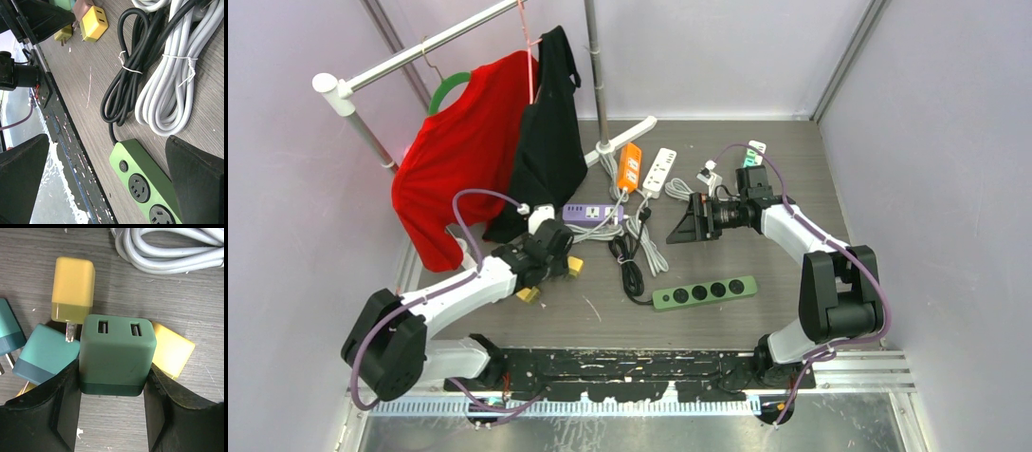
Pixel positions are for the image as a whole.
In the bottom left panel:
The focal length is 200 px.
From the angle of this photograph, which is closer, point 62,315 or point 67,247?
point 62,315

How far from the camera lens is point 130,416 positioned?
20.3 centimetres

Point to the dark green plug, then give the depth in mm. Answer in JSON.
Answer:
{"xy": [117, 349], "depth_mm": 102}

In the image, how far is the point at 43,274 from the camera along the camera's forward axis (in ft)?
0.574

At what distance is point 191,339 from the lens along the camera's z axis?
0.618 feet

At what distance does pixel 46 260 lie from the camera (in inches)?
6.80

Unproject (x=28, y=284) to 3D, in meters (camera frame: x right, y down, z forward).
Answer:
(-0.073, -0.048, 0.176)

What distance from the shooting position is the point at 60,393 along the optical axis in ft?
0.290

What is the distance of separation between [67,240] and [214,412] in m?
0.172

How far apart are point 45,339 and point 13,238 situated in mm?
90

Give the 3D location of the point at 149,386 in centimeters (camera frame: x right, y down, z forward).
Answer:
(2.1, 2.6, 11.2)

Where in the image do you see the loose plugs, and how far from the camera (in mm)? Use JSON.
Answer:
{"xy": [73, 288], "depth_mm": 139}

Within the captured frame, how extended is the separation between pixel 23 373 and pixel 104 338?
0.291ft

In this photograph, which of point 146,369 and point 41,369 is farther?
point 41,369

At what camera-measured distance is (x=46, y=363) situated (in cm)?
15.7

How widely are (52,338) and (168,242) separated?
126 millimetres

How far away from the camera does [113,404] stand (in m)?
0.200

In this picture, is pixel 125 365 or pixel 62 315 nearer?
pixel 125 365

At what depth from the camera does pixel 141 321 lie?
0.115m
